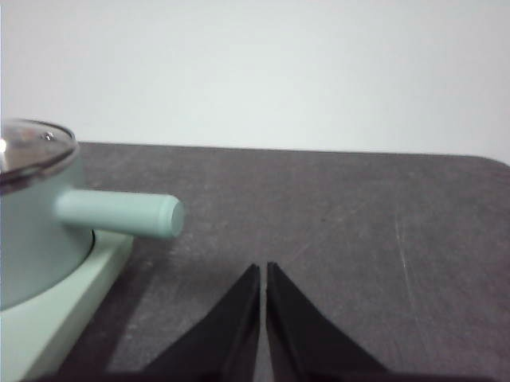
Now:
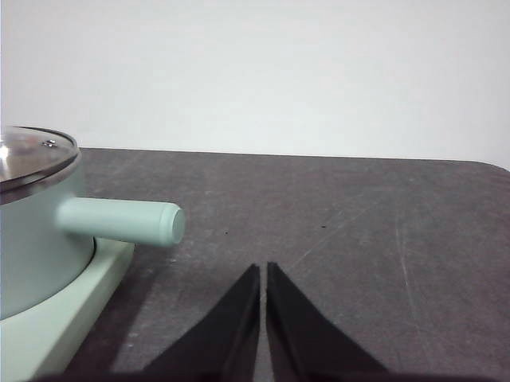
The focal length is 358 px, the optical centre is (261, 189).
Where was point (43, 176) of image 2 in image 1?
[41, 168]
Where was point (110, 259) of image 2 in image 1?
[109, 252]
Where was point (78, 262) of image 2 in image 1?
[76, 254]
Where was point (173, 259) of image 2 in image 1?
[172, 251]
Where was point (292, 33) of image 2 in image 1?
[291, 26]
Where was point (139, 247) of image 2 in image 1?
[138, 240]
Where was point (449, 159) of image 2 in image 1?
[449, 153]
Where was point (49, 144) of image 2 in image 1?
[47, 137]
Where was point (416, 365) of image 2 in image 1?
[415, 357]
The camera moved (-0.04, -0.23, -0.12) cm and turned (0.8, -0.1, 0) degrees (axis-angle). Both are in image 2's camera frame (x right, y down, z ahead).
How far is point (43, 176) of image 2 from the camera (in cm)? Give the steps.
Same point in image 1: (41, 168)
Lens distortion: small
Corrected for the turn = (41, 168) rotated by (-0.8, 0.1, 0) degrees = (42, 173)
Parallax in y = 173 - 176 = -3 px, too small to triangulate
Estimated depth ≈ 23.8 cm
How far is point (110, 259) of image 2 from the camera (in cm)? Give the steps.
Same point in image 1: (109, 252)
Lens distortion: small
Corrected for the turn = (109, 252) rotated by (-0.8, 0.1, 0) degrees = (109, 257)
Parallax in y = 257 - 259 = -2 px, too small to triangulate
Estimated depth ≈ 30.3 cm
